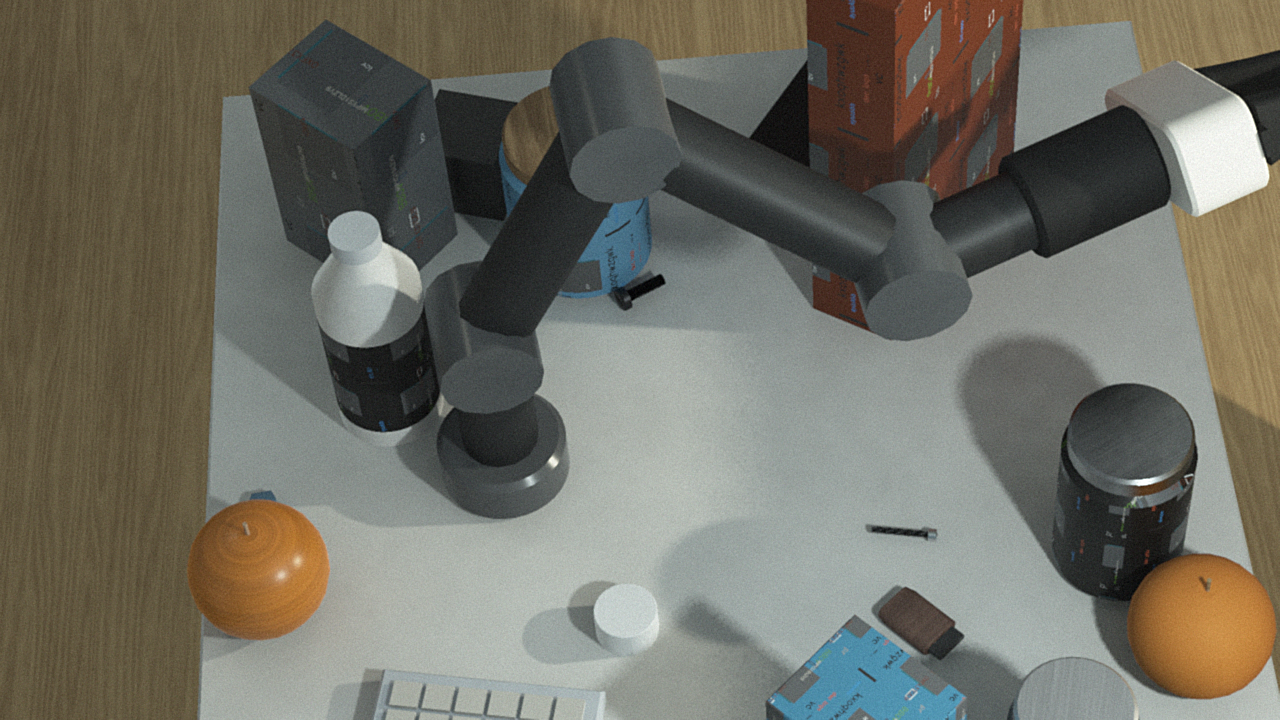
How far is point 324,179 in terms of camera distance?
1.777m

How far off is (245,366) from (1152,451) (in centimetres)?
58.0

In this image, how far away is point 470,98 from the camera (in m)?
1.868

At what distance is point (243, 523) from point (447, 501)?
0.152 meters

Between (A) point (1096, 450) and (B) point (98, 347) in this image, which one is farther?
(B) point (98, 347)

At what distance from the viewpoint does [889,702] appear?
149.6 cm

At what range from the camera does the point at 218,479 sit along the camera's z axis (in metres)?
1.766

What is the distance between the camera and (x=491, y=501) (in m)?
1.716

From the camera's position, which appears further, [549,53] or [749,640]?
[549,53]

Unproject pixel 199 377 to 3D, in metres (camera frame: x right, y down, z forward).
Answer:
(-0.408, 0.016, 2.671)

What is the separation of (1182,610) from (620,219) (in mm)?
430

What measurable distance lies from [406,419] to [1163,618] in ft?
1.555

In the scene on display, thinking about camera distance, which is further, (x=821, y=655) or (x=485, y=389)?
(x=485, y=389)

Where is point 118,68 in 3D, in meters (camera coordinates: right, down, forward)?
(-0.527, -0.295, 2.915)

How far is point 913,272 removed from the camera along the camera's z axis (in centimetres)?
153.3

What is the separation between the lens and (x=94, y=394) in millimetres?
2666

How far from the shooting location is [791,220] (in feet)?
5.039

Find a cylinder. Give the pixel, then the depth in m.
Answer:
(626, 619), 1.663 m

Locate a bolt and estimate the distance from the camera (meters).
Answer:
(892, 531), 1.706 meters
